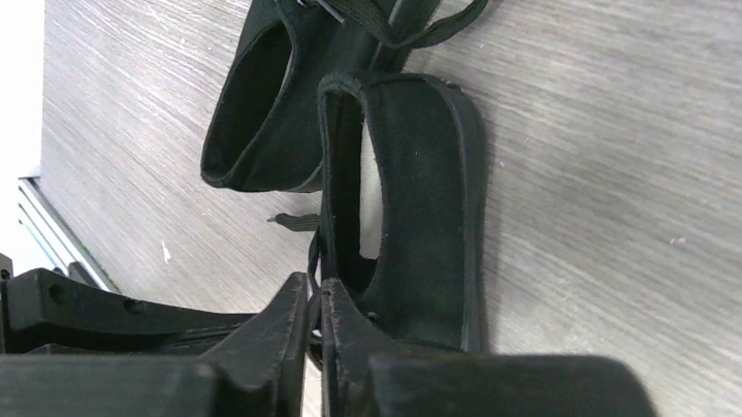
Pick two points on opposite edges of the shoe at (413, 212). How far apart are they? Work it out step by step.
Actual span ≈ 7.6 cm
Endpoints: (321, 212), (483, 212)
Span in pixels = 483 − 321 = 162 px
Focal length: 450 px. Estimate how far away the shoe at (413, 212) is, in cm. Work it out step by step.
Depth = focal length × actual span ÷ span in pixels = 450 × 7.6 ÷ 162 = 21.1 cm
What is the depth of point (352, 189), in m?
0.21
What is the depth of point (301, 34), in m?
0.20
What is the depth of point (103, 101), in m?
0.46
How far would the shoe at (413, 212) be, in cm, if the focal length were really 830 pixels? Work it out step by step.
Depth = focal length × actual span ÷ span in pixels = 830 × 7.6 ÷ 162 = 38.9 cm
